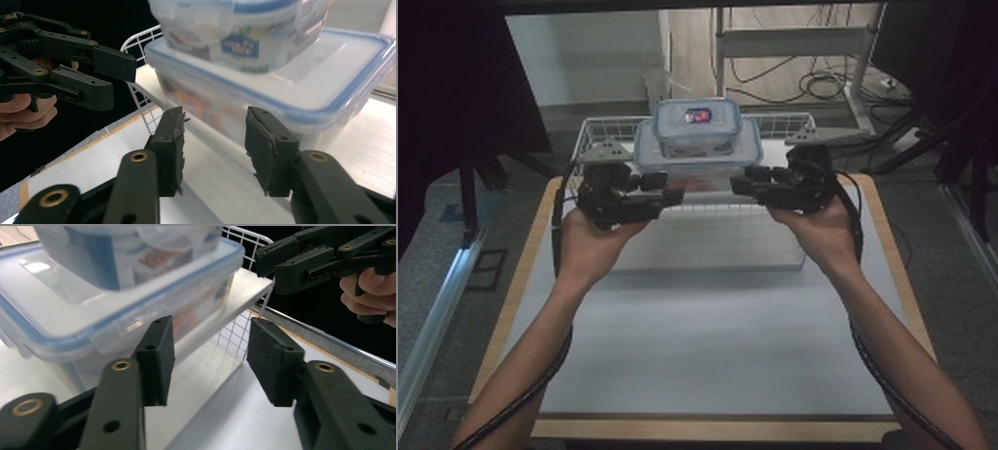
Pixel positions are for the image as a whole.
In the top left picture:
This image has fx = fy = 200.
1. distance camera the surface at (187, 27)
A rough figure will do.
~166 mm
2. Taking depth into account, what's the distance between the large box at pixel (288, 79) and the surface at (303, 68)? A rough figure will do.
~18 mm
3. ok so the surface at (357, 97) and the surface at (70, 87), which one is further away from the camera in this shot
the surface at (70, 87)
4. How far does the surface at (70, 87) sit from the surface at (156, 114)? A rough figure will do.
~422 mm
